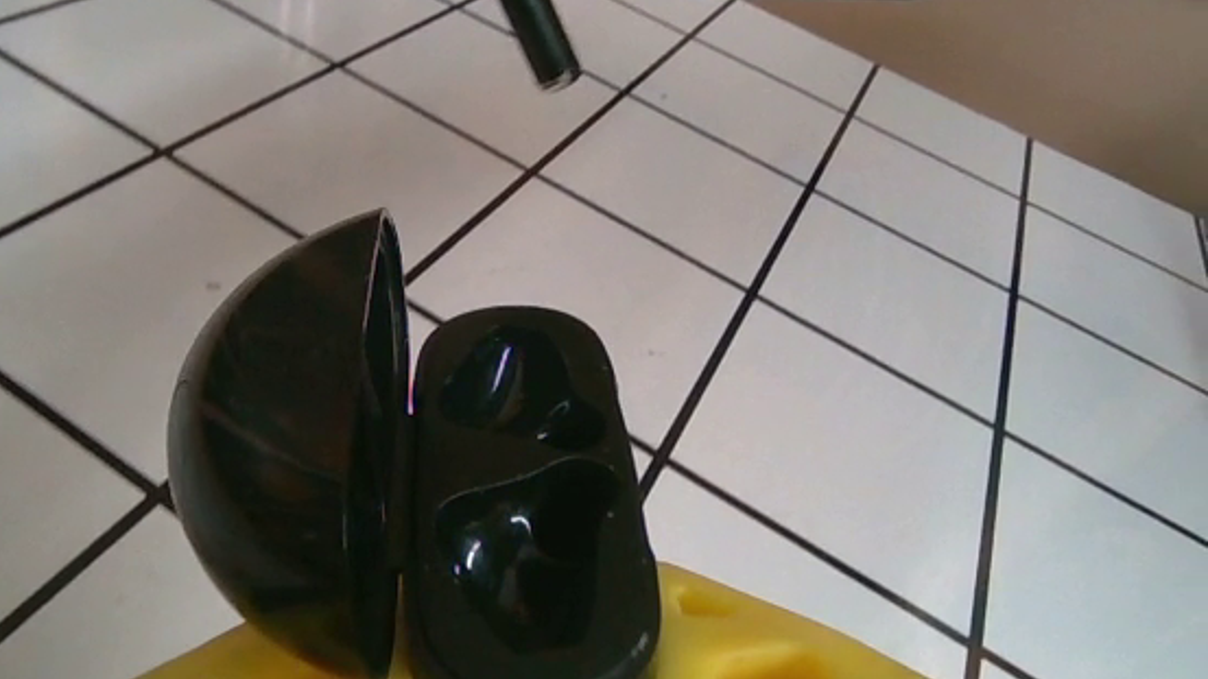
Q1. For the glossy black charging case seen at 488,492, is its width over 6 centimetres? Answer yes or no.
A1. no

Q2. Give me the range from the camera to the glossy black charging case seen at 488,492. Round it.
A2. The glossy black charging case seen at 488,492 lies at roughly 7 centimetres from the camera.

